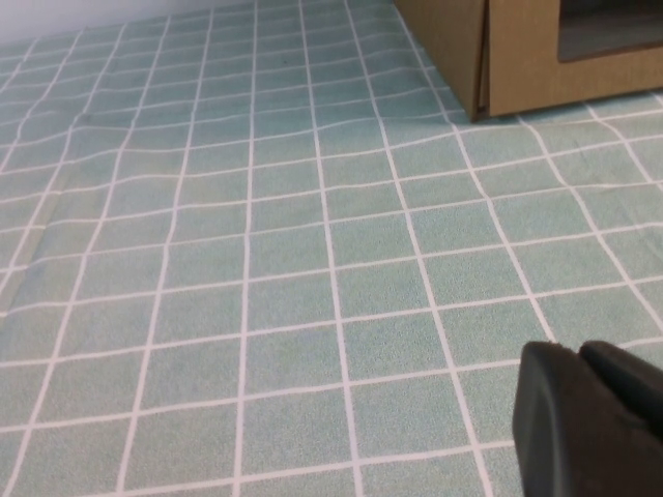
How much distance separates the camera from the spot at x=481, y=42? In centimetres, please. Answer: Roughly 41.5 centimetres from the viewpoint.
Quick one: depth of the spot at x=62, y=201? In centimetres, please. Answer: The camera is 44.0 centimetres from the spot at x=62, y=201.
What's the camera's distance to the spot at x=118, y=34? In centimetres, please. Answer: 69.5 centimetres.
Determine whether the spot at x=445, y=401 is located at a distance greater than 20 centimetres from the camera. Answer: yes
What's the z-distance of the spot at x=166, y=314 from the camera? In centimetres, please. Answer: Depth: 33.7 centimetres.
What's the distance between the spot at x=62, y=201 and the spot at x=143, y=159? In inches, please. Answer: Just about 2.6 inches.
